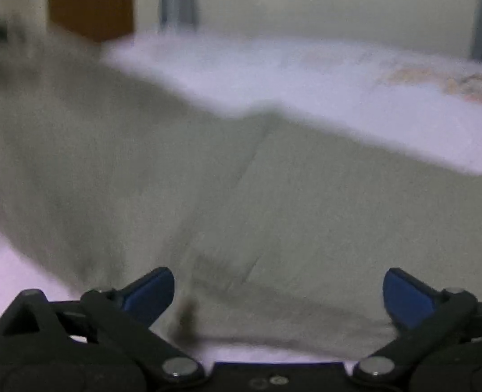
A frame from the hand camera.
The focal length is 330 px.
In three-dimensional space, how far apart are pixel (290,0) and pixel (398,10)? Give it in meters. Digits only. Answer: 0.58
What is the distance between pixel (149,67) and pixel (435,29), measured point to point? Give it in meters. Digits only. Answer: 1.51
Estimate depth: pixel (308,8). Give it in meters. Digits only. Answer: 1.53
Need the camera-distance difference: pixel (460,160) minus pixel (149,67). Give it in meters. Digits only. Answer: -0.38
